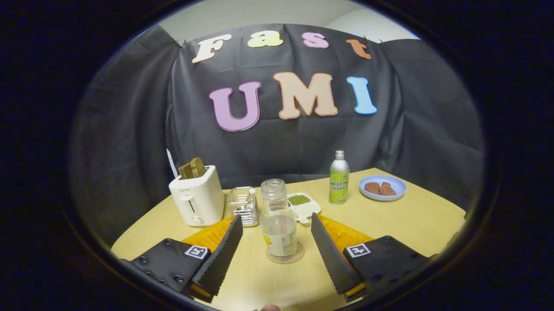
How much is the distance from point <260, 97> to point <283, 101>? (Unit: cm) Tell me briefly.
Taking depth into account, point <260, 97> and point <283, 101> are 12.3 cm apart.
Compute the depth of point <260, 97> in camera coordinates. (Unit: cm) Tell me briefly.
Relative to the camera, point <260, 97> sits at a depth of 68.2 cm.
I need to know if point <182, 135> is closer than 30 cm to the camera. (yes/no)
No
